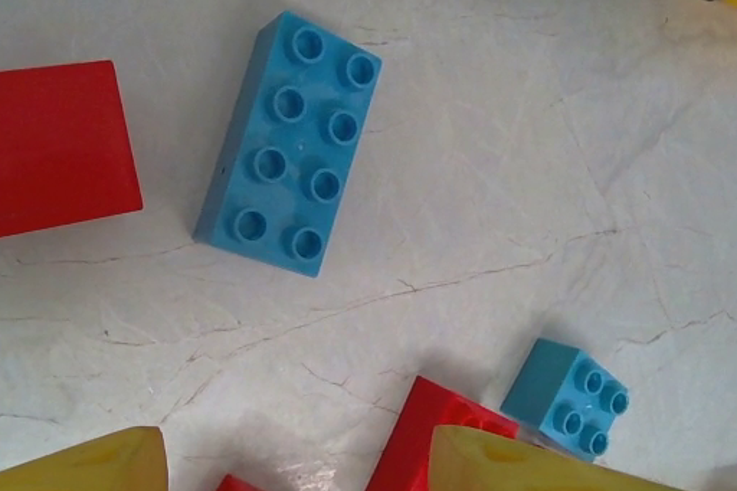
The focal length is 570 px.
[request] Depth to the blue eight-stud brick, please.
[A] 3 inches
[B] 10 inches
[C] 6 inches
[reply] C
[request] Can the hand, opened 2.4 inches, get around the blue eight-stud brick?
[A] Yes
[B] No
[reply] A
